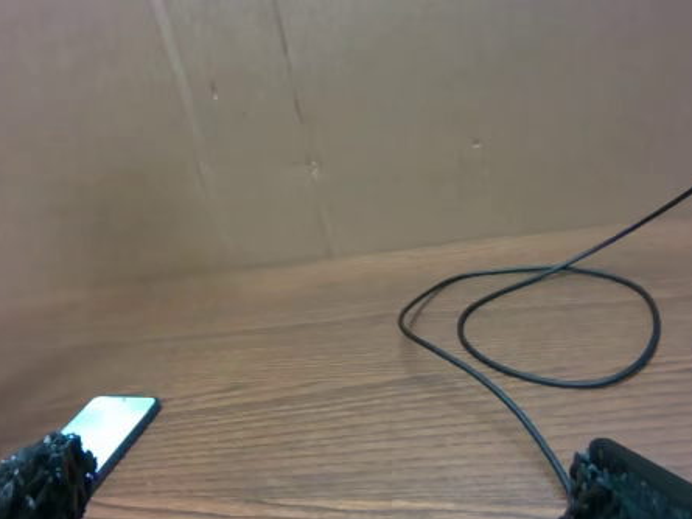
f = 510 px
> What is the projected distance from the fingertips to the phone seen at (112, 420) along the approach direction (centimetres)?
26.2 centimetres.
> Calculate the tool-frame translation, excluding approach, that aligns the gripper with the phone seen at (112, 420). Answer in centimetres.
Left 19.1 centimetres / down 21.4 centimetres.
